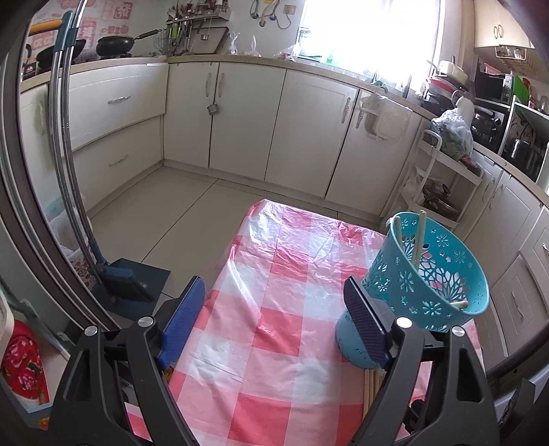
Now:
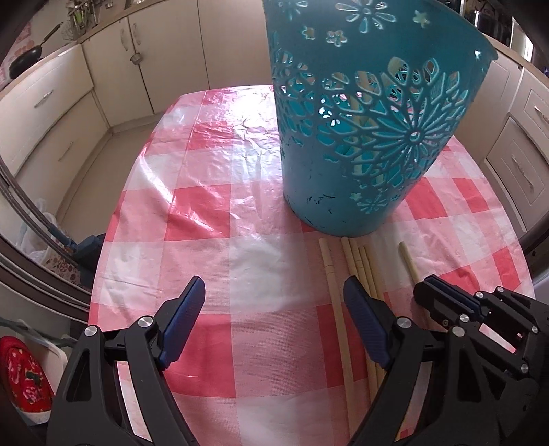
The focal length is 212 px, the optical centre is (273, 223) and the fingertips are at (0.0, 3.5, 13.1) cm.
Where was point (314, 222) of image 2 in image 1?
[350, 358]
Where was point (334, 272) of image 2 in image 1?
[355, 389]
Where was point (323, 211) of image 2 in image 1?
[360, 357]
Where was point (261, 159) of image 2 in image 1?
[325, 301]
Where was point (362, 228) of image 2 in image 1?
[378, 367]
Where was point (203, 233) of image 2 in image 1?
[281, 349]
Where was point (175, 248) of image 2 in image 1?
[259, 353]
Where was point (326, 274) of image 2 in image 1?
[350, 389]
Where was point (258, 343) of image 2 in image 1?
[303, 420]
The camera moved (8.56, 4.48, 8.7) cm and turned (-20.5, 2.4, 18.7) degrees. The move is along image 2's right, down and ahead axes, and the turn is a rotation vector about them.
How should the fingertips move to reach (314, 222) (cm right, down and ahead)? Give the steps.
Same point in image 1: (350, 358)
Lens distortion: too large to triangulate
Depth ~ 15.4 cm
Right of the camera = (x - centre x) * depth / focal length = (314 - 273) * 15.4 / 212 = 3.0 cm
Down from the camera = (y - centre y) * depth / focal length = (222 - 223) * 15.4 / 212 = -0.1 cm
From the fingertips = (right, down, depth) - fingertips = (3.0, -0.1, 15.4) - (0.0, 3.5, 13.1) = (3.0, -3.6, 2.3) cm
Between the fingers? no
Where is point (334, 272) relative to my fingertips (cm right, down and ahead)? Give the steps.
Same point in image 1: (355, 389)
Lens distortion: too large to triangulate
Depth ~ 14.0 cm
Right of the camera ~ 4.3 cm
Down from the camera ~ 3.5 cm
From the fingertips = (right, down, depth) - fingertips = (4.3, 3.5, 14.0) - (0.0, 3.5, 13.1) = (4.3, 0.0, 0.9) cm
Between the fingers? maybe
